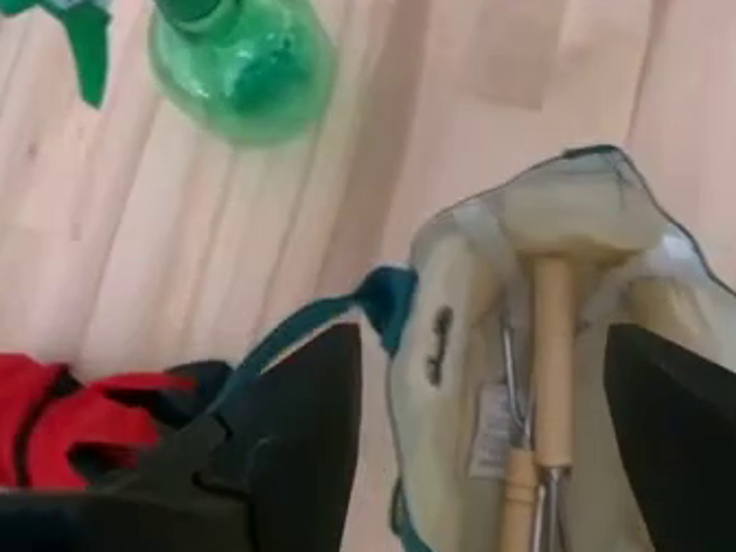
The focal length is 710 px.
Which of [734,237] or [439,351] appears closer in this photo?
[439,351]

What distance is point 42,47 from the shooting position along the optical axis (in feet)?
1.395

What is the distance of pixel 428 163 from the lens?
374 millimetres

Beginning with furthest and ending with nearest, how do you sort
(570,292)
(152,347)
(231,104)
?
(152,347)
(231,104)
(570,292)

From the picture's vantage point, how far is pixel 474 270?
26.4cm

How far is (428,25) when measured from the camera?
38.4 cm

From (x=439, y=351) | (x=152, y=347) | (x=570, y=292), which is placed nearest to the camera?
(x=439, y=351)

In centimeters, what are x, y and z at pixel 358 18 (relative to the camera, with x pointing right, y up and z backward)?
(-0.5, 14.5, -39.2)

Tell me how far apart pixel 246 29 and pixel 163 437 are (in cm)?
18.0

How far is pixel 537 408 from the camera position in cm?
32.1

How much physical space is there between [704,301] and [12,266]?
361mm

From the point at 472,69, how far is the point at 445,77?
15 mm

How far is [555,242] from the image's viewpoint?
276 millimetres

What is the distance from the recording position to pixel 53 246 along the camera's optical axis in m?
0.407

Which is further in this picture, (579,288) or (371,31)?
(371,31)

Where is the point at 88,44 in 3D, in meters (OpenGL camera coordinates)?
(-0.108, 0.090, -0.279)

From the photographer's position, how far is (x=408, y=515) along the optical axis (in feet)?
0.718

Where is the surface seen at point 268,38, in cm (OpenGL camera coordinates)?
(-4.6, 11.1, -33.0)

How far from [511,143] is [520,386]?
126mm

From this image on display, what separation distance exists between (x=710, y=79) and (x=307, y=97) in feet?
0.692

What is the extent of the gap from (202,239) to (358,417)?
1.000 feet

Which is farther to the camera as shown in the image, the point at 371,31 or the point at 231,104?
the point at 371,31

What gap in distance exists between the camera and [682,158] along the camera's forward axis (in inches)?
13.77
